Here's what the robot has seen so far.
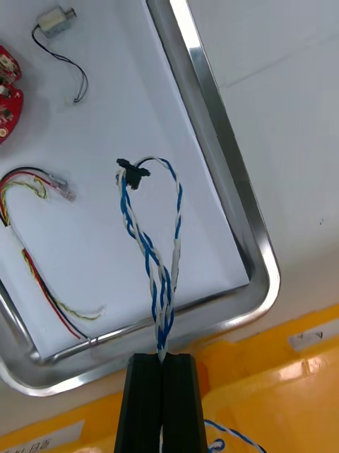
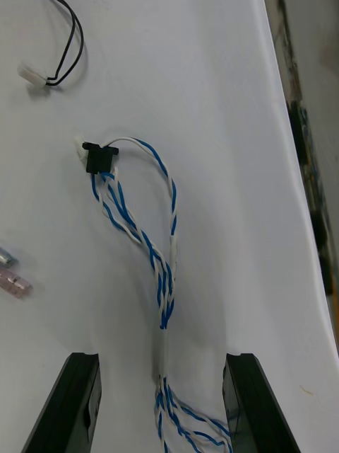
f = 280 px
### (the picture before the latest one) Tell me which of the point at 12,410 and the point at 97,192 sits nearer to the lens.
The point at 97,192.

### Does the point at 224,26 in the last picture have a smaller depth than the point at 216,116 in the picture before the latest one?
Yes.

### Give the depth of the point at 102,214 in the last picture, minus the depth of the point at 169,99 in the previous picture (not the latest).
-116 mm.

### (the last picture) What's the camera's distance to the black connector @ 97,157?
About 97 mm.

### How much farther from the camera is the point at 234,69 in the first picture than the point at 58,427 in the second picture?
150 mm.

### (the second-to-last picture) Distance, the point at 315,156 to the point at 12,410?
About 382 mm.

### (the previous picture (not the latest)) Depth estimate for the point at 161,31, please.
About 212 mm.

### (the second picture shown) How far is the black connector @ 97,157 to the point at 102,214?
About 22 mm.

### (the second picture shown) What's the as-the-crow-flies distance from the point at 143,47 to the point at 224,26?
About 30 mm.

